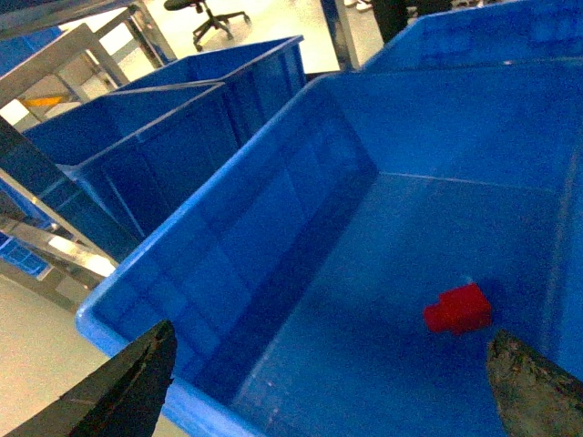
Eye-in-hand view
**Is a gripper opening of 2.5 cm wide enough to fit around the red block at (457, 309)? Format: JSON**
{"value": false}

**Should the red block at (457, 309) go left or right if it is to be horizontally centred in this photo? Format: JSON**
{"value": "left"}

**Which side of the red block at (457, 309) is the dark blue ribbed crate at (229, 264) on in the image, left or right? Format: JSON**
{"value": "left"}

